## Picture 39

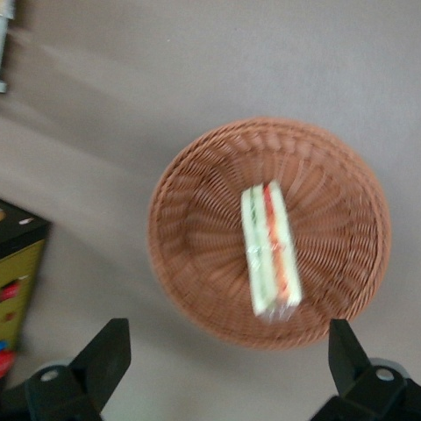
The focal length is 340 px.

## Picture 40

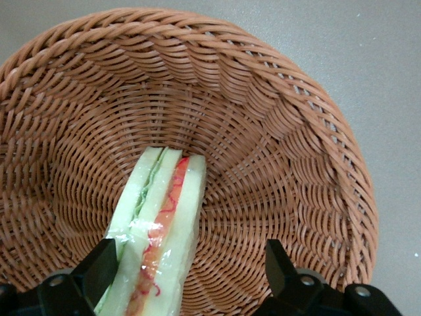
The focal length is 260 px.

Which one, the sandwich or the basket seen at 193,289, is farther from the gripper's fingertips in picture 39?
basket
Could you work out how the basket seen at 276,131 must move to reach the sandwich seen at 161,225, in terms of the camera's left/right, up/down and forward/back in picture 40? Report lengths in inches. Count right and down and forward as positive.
-3.0, +2.3, -1.0
